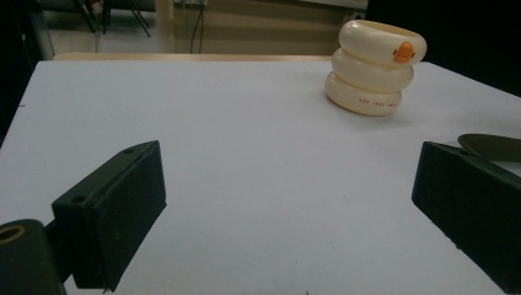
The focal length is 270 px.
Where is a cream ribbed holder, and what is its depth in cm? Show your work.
Location: (376, 55)
Edge pixels: (334, 56), (411, 80)
Size in pixels = √((411 - 334)² + (80 - 56)²) = 81 px
Actual size ≈ 9.8 cm
Depth = focal length × actual size / size in pixels = 270 × 9.8 / 81 = 32.7 cm
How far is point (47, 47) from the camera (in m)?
1.357
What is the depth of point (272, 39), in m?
1.732
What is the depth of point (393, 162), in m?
0.268
